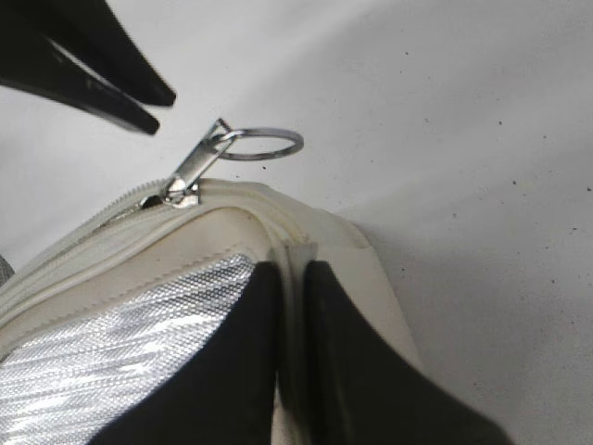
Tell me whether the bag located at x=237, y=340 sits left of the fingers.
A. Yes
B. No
A.
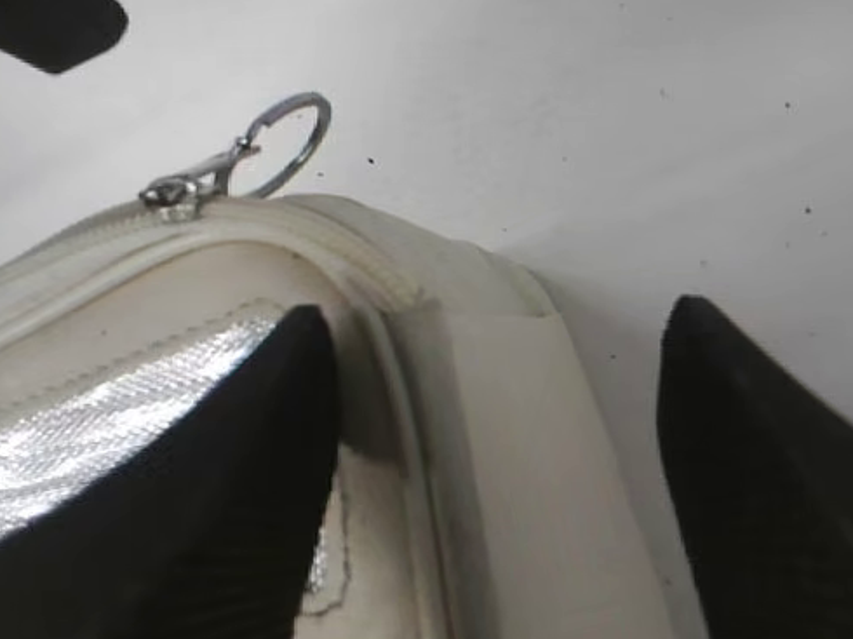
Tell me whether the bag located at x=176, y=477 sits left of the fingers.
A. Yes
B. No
A.
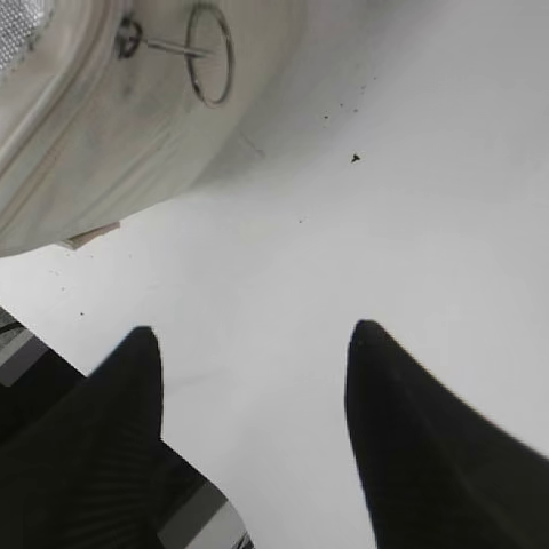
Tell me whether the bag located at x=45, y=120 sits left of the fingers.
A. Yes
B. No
A.
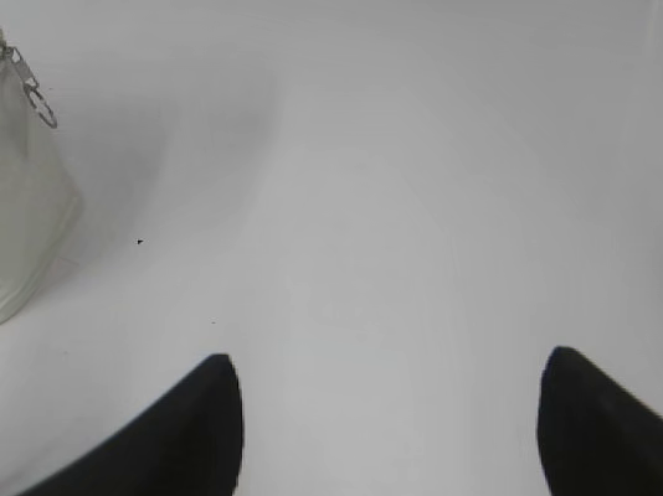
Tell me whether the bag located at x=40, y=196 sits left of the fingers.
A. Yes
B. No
A.
